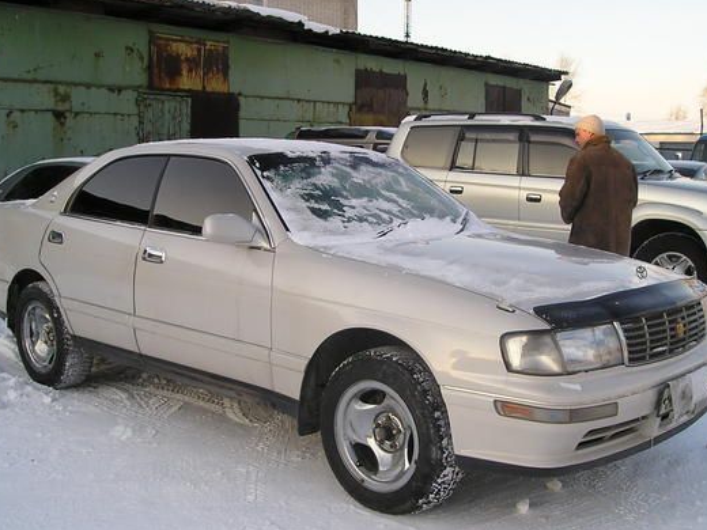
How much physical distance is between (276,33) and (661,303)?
12869mm

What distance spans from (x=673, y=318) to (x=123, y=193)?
3.05 meters

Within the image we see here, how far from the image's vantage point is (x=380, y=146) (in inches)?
472

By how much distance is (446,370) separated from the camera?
339cm

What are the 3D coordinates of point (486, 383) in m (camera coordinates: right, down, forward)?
(0.51, 0.46, 3.30)

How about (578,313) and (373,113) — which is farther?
(373,113)

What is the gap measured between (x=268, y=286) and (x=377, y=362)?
28.3 inches

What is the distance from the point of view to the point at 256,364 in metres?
4.09

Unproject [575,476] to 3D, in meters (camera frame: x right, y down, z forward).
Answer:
(1.07, 1.02, 4.13)

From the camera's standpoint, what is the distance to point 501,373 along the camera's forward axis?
10.7ft

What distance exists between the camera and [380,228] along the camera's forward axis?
4391 mm

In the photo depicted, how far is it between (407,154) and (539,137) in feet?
4.73

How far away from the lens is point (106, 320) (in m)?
4.86

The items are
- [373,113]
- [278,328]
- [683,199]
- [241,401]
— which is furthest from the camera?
[373,113]

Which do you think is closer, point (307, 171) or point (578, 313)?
point (578, 313)

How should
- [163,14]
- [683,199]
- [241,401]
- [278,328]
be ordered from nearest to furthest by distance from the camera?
[278,328] < [241,401] < [683,199] < [163,14]

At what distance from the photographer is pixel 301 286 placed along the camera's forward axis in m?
3.90

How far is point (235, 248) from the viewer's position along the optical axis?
421cm

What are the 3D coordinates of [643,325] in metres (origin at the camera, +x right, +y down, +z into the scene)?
(1.20, 0.25, 3.53)

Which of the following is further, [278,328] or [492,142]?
[492,142]

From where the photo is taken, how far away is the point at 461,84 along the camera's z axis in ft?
68.4

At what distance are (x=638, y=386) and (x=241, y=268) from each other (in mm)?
1886

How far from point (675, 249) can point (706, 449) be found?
13.6 ft
